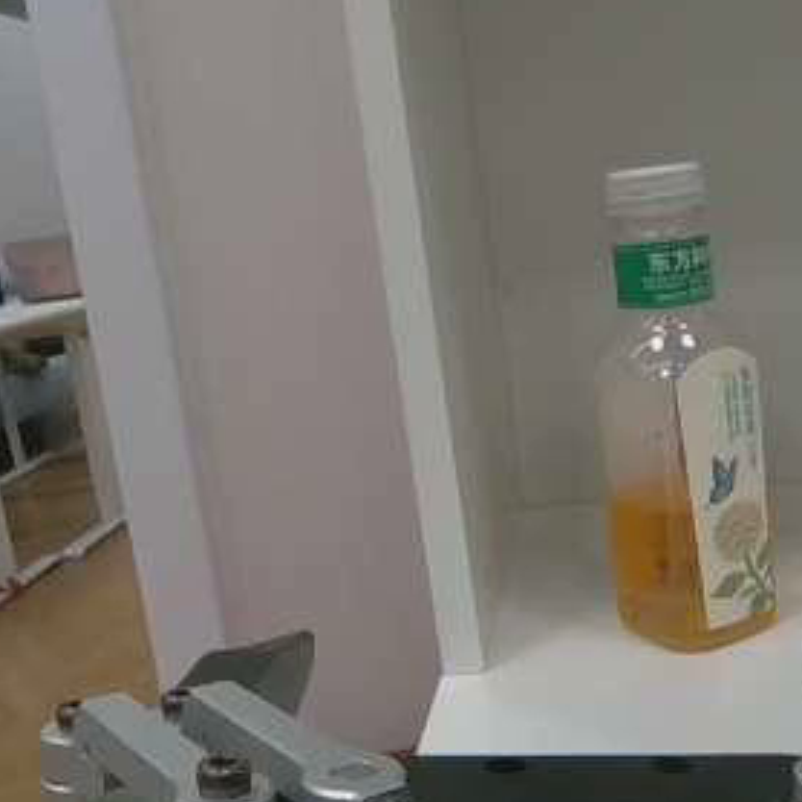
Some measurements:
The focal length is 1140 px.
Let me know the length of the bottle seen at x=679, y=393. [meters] 0.201 m.
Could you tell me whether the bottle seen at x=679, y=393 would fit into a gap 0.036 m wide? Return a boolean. False
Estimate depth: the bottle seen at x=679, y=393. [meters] 0.459 m.
